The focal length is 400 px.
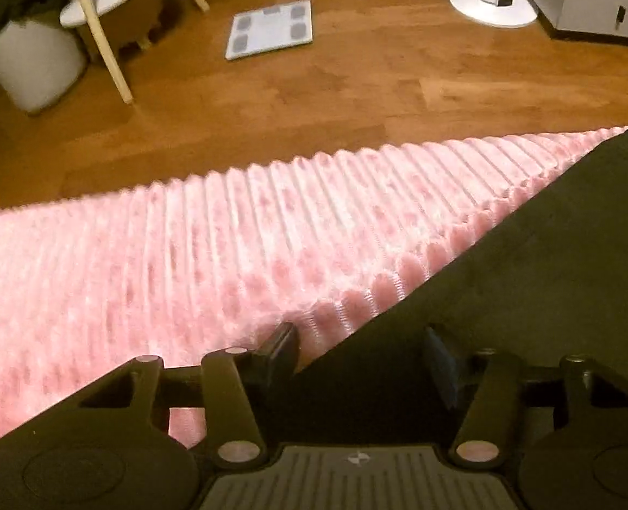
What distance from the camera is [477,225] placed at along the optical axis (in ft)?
0.485

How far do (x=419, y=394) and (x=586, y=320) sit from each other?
0.063 metres

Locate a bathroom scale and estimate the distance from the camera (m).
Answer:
[271,28], 1.123 m

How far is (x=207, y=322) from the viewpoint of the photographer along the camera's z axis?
0.446ft

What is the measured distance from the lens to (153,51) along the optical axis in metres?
1.209

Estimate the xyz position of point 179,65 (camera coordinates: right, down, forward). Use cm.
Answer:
(-43.9, -58.6, 113.2)

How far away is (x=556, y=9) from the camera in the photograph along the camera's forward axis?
33.78 inches

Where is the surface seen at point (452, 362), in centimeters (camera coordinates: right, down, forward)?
(3.3, 2.6, 9.1)

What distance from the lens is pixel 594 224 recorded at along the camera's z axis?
0.129 meters

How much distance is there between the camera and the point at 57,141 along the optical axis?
3.642 feet

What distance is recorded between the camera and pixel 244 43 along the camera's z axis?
43.77 inches

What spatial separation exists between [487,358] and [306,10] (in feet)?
4.369

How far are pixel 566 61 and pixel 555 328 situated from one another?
1.153 metres

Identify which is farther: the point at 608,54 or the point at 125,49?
the point at 125,49

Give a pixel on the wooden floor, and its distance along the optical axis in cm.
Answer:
[353, 77], 96.9 cm

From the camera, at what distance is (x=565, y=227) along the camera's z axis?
0.131m

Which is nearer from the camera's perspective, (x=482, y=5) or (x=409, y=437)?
(x=409, y=437)

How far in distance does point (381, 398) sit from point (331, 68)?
1.034 meters

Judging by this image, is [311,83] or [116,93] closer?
[311,83]

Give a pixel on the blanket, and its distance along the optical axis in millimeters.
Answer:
(136, 262), 164 millimeters
